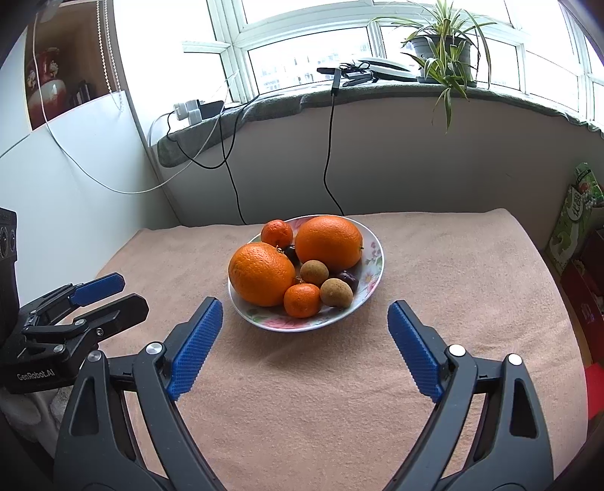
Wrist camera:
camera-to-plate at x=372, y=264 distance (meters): 0.24
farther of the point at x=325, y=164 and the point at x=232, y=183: point at x=232, y=183
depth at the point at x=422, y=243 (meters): 0.28
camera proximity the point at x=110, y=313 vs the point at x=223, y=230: point at x=110, y=313
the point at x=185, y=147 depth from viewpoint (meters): 0.49
